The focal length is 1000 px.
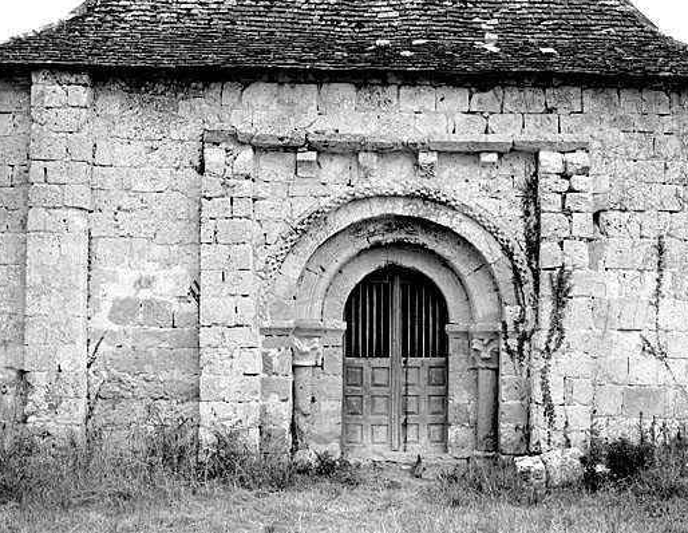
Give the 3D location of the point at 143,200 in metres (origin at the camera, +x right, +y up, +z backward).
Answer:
(-2.21, 0.73, -11.15)

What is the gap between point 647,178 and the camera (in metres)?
11.1

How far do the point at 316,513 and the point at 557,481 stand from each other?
2552 mm

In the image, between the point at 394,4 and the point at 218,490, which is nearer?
the point at 218,490

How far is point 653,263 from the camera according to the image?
1106 centimetres

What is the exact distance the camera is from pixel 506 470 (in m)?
10.4

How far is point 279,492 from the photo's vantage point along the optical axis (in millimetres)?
10102

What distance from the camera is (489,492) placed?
9.86 m

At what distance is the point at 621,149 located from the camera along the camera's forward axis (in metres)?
11.2

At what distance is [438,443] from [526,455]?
1142 mm

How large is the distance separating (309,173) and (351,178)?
18.3 inches

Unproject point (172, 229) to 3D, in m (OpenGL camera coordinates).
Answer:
(-1.90, 0.41, -11.14)

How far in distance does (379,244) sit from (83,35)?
4.04 meters

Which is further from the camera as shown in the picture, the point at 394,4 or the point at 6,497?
the point at 394,4

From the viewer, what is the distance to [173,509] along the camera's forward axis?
9193 millimetres

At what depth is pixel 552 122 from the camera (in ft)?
36.5

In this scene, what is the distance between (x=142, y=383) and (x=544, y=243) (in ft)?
15.3

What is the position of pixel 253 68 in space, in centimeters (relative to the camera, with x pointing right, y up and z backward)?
(-97, 212, -1083)

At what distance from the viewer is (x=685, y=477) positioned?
9.85 meters

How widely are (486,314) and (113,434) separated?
4.33m
